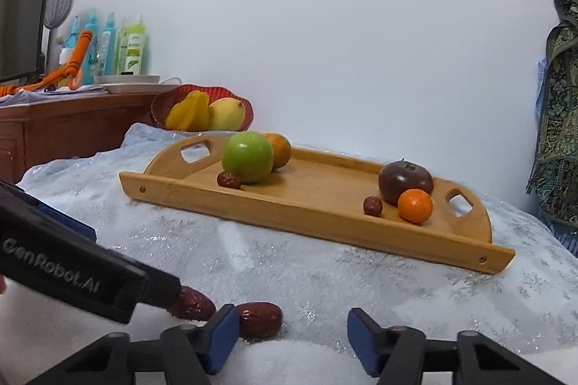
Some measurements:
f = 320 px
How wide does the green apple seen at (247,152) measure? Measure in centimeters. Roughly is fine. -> I'd say 6cm.
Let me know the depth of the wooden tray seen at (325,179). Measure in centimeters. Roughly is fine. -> Somewhere near 42cm.
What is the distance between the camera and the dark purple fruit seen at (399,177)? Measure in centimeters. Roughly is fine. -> It's roughly 34cm from the lens.
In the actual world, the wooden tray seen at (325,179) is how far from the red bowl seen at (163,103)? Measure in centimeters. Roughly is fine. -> About 43cm.
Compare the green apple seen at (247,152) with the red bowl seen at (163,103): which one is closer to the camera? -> Going with the green apple.
